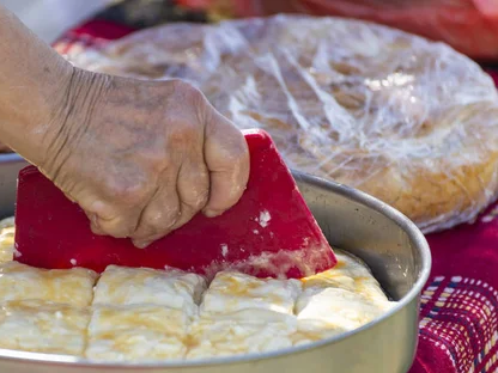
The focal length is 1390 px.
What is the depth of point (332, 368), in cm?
72.5
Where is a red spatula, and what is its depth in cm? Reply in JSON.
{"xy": [192, 245], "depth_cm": 88.4}
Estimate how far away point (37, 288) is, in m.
0.852
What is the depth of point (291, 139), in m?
1.078
